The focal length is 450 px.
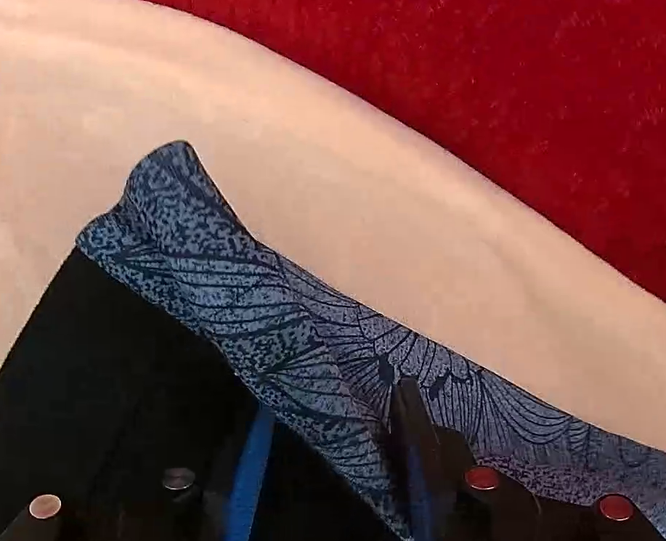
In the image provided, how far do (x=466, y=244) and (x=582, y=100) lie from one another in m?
0.09

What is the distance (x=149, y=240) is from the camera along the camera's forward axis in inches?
5.39

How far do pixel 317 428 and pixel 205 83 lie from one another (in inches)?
6.05

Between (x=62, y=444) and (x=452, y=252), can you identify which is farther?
(x=452, y=252)

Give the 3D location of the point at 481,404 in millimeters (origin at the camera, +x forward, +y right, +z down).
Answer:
(161, 57, 52)

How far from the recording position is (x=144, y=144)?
6.68 inches

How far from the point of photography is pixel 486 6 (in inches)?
6.14

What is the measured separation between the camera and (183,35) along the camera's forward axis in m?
0.19

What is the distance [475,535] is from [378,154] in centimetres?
16.0

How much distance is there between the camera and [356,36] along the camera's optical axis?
0.19 metres

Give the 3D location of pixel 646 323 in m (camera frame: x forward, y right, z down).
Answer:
(0.211, 0.180, 0.030)

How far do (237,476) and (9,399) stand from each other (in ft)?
0.27

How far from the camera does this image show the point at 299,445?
0.12 meters

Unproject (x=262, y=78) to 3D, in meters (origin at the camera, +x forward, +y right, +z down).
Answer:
(0.191, -0.032, -0.089)

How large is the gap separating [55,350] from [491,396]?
0.518ft

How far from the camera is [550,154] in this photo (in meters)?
0.20

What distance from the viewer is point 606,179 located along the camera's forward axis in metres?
0.19

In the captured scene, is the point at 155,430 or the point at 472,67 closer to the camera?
the point at 155,430

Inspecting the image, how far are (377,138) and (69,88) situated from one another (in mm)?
147

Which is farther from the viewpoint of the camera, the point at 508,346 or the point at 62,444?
the point at 508,346

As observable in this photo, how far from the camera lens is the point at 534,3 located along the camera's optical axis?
0.15m
